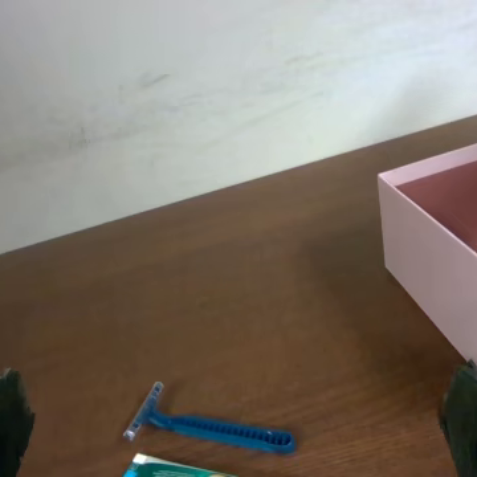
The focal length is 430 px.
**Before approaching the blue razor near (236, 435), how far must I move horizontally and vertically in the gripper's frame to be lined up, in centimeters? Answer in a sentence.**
To line the gripper up with the blue razor near (236, 435) in its own frame, it should move 0.2 centimeters left and 16.3 centimeters down.

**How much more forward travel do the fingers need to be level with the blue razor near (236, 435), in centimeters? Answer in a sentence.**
The fingertips would come level with the blue razor near (236, 435) after a forward move of 12.3 centimeters.

